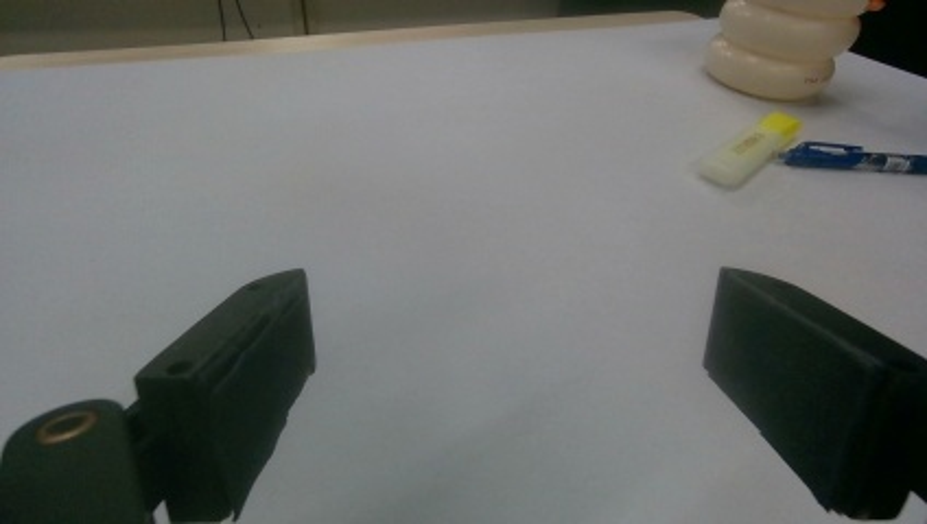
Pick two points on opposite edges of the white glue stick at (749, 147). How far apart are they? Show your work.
Physical size ≈ 2.5 cm
Edges: (740, 133), (760, 164)
Apparent size = √((760 - 740)² + (164 - 133)²) = 37 px
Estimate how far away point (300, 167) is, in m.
0.26
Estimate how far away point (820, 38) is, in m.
0.36
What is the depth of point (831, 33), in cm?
35.5
